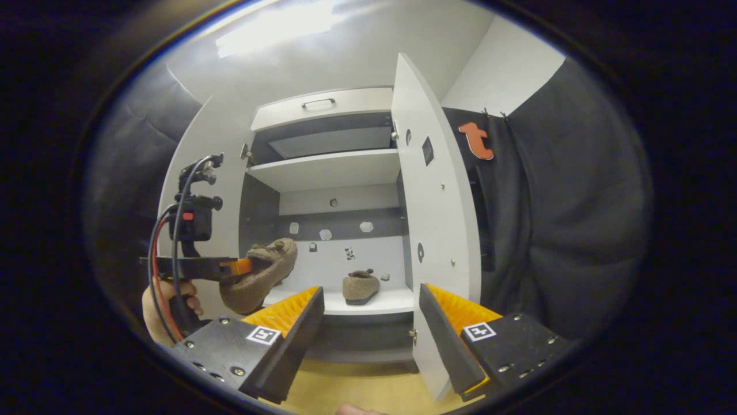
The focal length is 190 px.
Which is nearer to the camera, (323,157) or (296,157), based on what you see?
(323,157)

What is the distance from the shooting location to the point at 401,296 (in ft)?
1.596

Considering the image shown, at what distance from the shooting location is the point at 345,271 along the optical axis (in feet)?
2.146

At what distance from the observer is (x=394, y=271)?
0.645 meters

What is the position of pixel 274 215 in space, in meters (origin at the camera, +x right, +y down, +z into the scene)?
(-0.380, 0.014, 0.668)

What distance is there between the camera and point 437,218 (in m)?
0.227

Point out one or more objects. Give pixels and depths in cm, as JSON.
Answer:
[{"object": "open shoe cabinet", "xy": [322, 109], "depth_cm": 50.2}]

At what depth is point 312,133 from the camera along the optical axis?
582 mm

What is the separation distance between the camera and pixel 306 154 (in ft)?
2.396

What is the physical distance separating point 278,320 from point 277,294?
541 mm

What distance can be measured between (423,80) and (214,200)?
0.520 metres

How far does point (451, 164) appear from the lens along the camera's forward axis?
0.172 meters

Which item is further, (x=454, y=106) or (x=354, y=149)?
(x=454, y=106)

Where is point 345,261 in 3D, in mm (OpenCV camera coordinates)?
(-89, 210, 662)

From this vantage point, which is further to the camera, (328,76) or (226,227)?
(328,76)

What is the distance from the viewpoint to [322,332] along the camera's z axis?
1.677 feet

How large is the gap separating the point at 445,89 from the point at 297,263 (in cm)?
240.1

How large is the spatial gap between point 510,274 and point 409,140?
90.9cm
